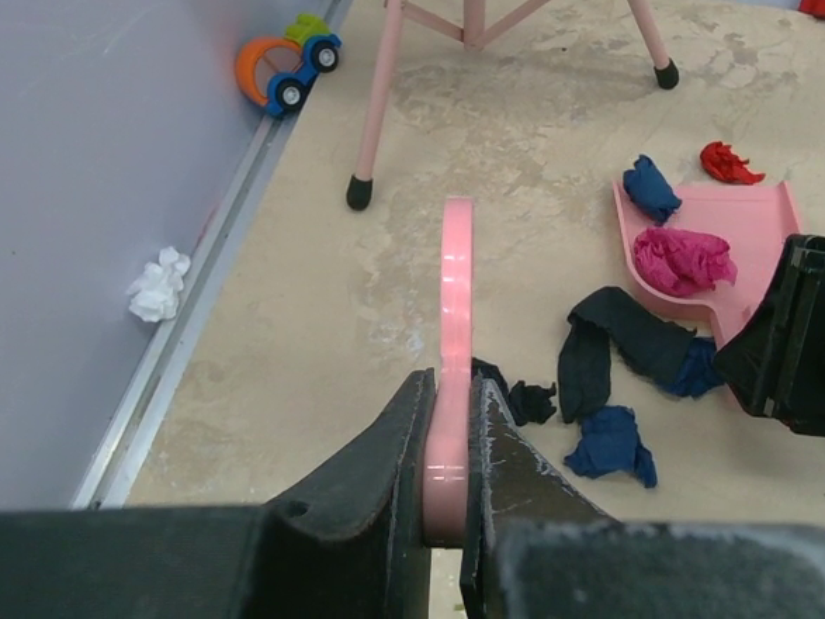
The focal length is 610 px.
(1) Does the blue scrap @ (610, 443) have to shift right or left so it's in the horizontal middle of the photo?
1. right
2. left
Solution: 2.
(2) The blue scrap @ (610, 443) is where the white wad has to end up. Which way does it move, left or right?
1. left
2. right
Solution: 2.
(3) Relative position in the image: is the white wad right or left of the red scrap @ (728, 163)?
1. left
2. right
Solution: 1.
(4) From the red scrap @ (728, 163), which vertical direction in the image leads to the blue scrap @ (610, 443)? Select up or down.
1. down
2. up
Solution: 1.
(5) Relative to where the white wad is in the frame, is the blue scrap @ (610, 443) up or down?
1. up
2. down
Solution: 2.
